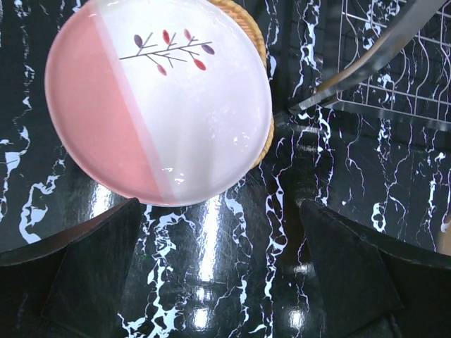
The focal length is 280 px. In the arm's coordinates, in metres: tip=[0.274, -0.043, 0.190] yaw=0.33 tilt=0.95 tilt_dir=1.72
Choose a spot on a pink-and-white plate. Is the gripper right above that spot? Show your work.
Pink-and-white plate: pixel (158, 95)
Going straight down, the gripper lands at: (192, 198)
Gap right in the picture ~ -0.035 m
Gap up in the picture ~ 0.096 m
Picture right, in the arm's axes = (cos(yaw), sin(yaw)) = (cos(0.33), sin(0.33)) = (0.946, 0.324)
Picture up, in the arm's axes = (-sin(yaw), cos(yaw)) = (-0.324, 0.946)
Move = gap right * picture right + gap up * picture up = -0.035 * (0.946, 0.324) + 0.096 * (-0.324, 0.946) = (-0.064, 0.079) m
Target = tip + move = (0.274, -0.043) + (-0.064, 0.079) = (0.210, 0.036) m
Distance to move = sqrt((-0.064)**2 + 0.079**2) = 0.102 m
Lined up (within 0.02 m)? 0.102 >= 0.02, so no
